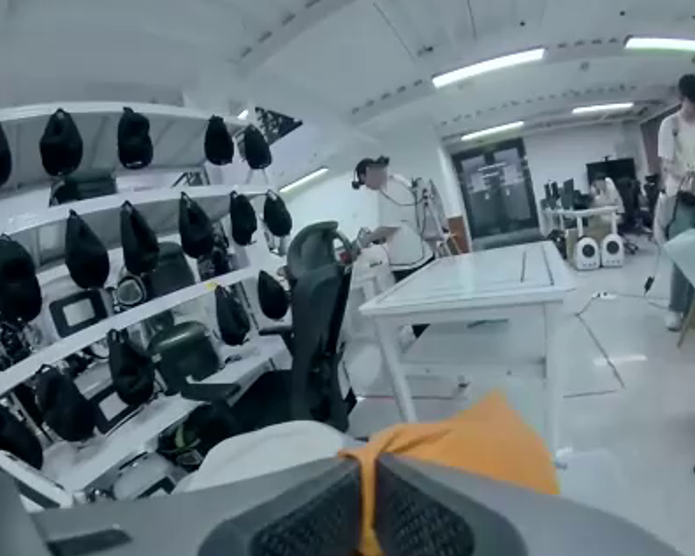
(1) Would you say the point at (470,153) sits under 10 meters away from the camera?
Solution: Yep.
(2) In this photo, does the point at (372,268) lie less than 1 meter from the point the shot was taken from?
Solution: Nope.
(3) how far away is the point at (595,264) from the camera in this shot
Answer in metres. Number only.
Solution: 2.68
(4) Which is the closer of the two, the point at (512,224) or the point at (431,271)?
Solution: point at (431,271)
